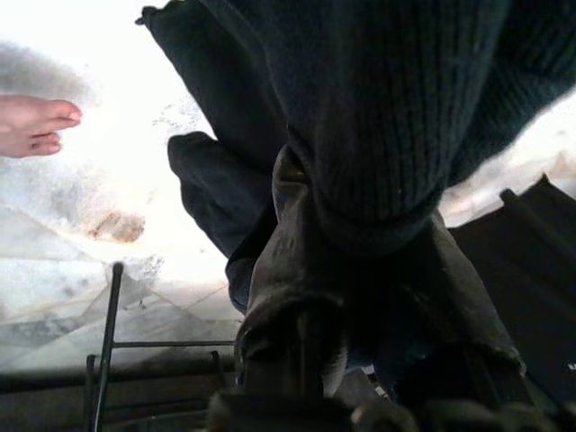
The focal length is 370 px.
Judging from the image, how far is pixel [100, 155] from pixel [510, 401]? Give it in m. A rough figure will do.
0.94 meters
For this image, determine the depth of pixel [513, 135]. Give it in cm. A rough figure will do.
6 centimeters
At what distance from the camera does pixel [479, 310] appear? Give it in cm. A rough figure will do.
6 centimeters
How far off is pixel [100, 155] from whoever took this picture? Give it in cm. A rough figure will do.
85 centimeters
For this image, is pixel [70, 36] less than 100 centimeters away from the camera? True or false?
true
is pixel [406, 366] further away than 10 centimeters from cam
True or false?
false
